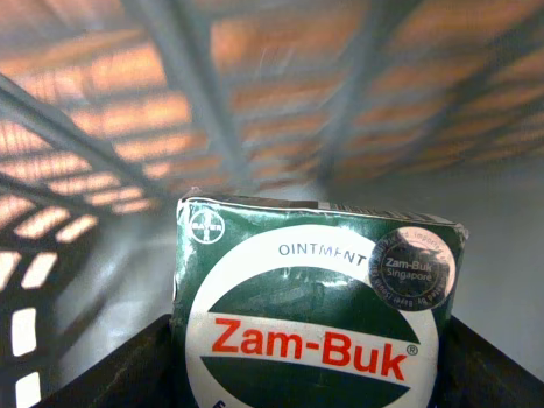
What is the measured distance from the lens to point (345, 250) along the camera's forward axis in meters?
0.077

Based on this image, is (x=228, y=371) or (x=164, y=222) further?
(x=164, y=222)

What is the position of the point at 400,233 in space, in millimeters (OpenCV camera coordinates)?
(26, 6, 76)

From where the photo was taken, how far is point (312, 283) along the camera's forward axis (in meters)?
0.077

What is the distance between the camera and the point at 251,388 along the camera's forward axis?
0.080 m

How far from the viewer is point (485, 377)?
6.3cm

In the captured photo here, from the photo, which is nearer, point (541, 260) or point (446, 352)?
point (446, 352)

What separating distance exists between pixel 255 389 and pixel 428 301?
41 mm

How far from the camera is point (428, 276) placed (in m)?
0.075

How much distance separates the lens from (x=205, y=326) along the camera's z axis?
8.1cm

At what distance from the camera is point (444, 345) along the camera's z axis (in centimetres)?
7.6

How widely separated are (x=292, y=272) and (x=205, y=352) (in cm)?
2.5

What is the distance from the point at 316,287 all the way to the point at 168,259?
0.164m

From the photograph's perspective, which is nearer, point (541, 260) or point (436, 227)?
point (436, 227)

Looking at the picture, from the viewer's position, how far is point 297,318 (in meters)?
0.077

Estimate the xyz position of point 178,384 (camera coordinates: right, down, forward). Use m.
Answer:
(-0.020, 0.040, 0.085)

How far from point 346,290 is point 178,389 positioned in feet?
0.144

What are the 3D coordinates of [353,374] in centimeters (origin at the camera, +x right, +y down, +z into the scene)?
(1.7, 3.5, 7.6)

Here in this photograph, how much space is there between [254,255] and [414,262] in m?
0.033

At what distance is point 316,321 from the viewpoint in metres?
0.077

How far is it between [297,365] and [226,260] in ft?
0.086
